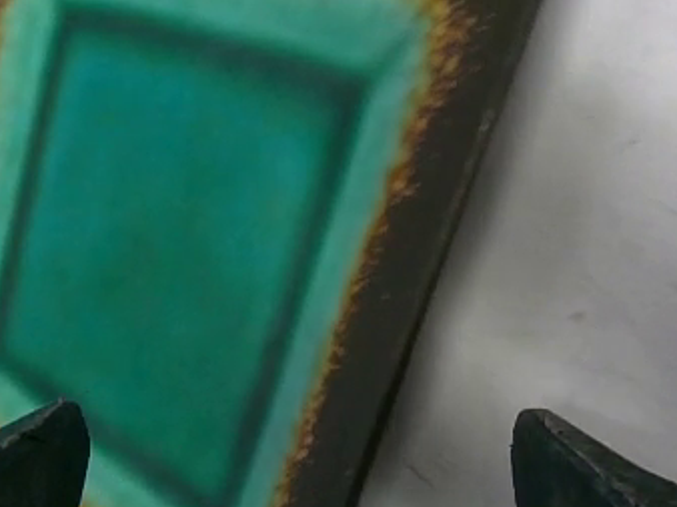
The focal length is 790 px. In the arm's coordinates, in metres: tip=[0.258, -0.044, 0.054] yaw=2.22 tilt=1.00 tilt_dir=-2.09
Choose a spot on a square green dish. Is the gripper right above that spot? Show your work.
Square green dish: at (221, 79)
Spot straight below the gripper: (359, 414)
Error right in the picture ≈ -0.046 m
Error up in the picture ≈ 0.083 m
Picture right, in the arm's axes = (cos(yaw), sin(yaw)) = (cos(2.22), sin(2.22)) = (-0.605, 0.797)
Picture up, in the arm's axes = (-sin(yaw), cos(yaw)) = (-0.797, -0.605)
Move = error right * picture right + error up * picture up = -0.046 * (-0.605, 0.797) + 0.083 * (-0.797, -0.605) = (-0.038, -0.087) m
New position = tip + move = (0.258, -0.044) + (-0.038, -0.087) = (0.220, -0.131) m
Distance to move = sqrt((-0.038)^2 + (-0.087)^2) = 0.095 m
Lined up (within 0.02 m)? 0.095 >= 0.02, so no
